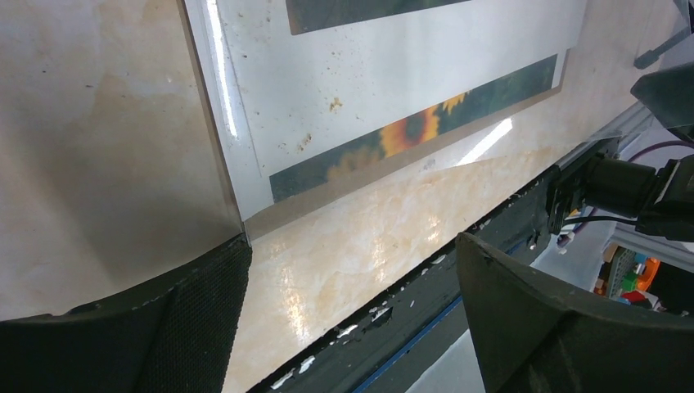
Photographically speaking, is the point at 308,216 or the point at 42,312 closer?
the point at 42,312

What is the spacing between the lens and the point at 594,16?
12.22 inches

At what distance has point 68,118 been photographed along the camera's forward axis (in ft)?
0.32

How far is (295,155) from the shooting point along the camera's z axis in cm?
15.4

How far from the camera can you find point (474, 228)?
291 millimetres

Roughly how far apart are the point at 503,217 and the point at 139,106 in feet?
0.99

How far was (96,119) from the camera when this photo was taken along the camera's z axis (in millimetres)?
103

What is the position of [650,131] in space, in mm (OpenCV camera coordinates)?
(533, -117, 626)

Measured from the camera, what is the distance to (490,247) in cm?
12.6

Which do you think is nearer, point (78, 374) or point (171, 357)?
point (78, 374)

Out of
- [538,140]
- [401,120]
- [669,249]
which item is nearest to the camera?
[401,120]

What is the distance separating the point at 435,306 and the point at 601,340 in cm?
24.3

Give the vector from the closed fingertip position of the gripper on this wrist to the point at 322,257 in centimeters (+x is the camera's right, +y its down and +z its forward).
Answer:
(-1.6, 1.3, 3.8)

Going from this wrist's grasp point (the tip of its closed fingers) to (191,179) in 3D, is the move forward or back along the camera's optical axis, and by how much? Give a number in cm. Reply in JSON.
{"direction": "back", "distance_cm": 2.2}

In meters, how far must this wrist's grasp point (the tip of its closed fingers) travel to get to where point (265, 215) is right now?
0.04

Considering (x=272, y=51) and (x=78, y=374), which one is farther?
(x=272, y=51)

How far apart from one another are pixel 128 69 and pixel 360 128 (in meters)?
0.10

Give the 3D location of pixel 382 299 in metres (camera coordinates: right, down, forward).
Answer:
(0.020, 0.070, 0.241)

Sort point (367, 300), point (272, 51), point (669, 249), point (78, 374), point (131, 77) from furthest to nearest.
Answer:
point (669, 249) > point (367, 300) > point (272, 51) > point (131, 77) > point (78, 374)

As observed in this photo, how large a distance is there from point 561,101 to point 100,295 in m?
0.37

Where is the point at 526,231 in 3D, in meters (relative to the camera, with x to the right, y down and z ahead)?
(0.184, 0.037, 0.373)

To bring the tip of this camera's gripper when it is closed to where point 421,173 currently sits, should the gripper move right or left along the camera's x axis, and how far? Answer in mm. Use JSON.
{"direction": "right", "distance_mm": 43}

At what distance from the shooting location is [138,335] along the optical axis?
0.227 feet

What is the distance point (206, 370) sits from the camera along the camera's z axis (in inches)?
4.05

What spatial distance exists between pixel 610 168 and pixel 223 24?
1.468 ft

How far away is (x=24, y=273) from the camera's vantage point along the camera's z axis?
0.10 metres

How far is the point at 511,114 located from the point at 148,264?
0.26m
